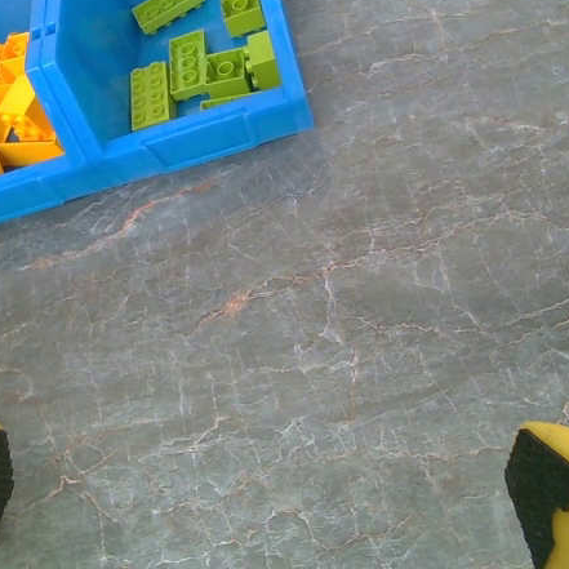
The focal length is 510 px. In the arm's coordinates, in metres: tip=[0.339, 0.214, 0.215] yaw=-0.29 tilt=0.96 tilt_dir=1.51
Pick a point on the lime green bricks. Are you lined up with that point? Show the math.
Lime green bricks: at (199, 59)
Spot straight below the gripper: (374, 486)
Error right in the picture ~ -0.105 m
Error up in the picture ~ 0.320 m
Picture right, in the arm's axes = (cos(yaw), sin(yaw)) = (cos(-0.29), sin(-0.29)) = (0.958, -0.286)
Picture up, in the arm's axes = (-sin(yaw), cos(yaw)) = (0.286, 0.958)
Move = error right * picture right + error up * picture up = -0.105 * (0.958, -0.286) + 0.320 * (0.286, 0.958) = (-0.009, 0.337) m
Target = tip + move = (0.339, 0.214) + (-0.009, 0.337) = (0.330, 0.551) m
Distance to move = sqrt((-0.009)**2 + 0.337**2) = 0.337 m
Lined up (within 0.02 m)? 0.337 >= 0.02, so no
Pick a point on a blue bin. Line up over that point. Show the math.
Blue bin: at (187, 143)
Spot straight below the gripper: (374, 486)
Error right in the picture ~ -0.096 m
Error up in the picture ~ 0.208 m
Picture right, in the arm's axes = (cos(yaw), sin(yaw)) = (cos(-0.29), sin(-0.29)) = (0.958, -0.286)
Picture up, in the arm's axes = (-sin(yaw), cos(yaw)) = (0.286, 0.958)
Move = error right * picture right + error up * picture up = -0.096 * (0.958, -0.286) + 0.208 * (0.286, 0.958) = (-0.032, 0.227) m
Target = tip + move = (0.339, 0.214) + (-0.032, 0.227) = (0.307, 0.441) m
Distance to move = sqrt((-0.032)**2 + 0.227**2) = 0.229 m
Lined up before moving (within 0.02 m)? 0.229 >= 0.02, so no
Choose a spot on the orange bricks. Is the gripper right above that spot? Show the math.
Orange bricks: at (7, 118)
Spot straight below the gripper: (374, 486)
Error right in the picture ~ -0.255 m
Error up in the picture ~ 0.271 m
Picture right, in the arm's axes = (cos(yaw), sin(yaw)) = (cos(-0.29), sin(-0.29)) = (0.958, -0.286)
Picture up, in the arm's axes = (-sin(yaw), cos(yaw)) = (0.286, 0.958)
Move = error right * picture right + error up * picture up = -0.255 * (0.958, -0.286) + 0.271 * (0.286, 0.958) = (-0.167, 0.333) m
Target = tip + move = (0.339, 0.214) + (-0.167, 0.333) = (0.172, 0.547) m
Distance to move = sqrt((-0.167)**2 + 0.333**2) = 0.373 m
Lined up (within 0.02 m)? 0.373 >= 0.02, so no
